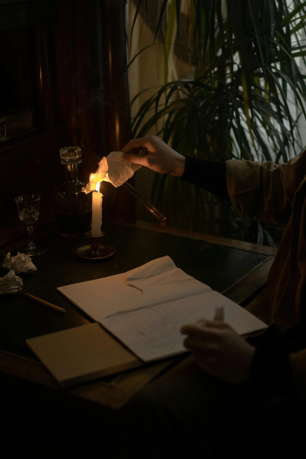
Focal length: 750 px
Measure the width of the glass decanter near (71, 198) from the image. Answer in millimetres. 94 mm.
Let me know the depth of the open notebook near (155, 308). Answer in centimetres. 147 cm.
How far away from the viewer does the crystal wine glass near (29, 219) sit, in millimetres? 1752 mm.
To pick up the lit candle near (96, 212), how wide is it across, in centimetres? 2 cm.
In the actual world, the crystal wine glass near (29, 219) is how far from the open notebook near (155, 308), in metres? 0.44 m.
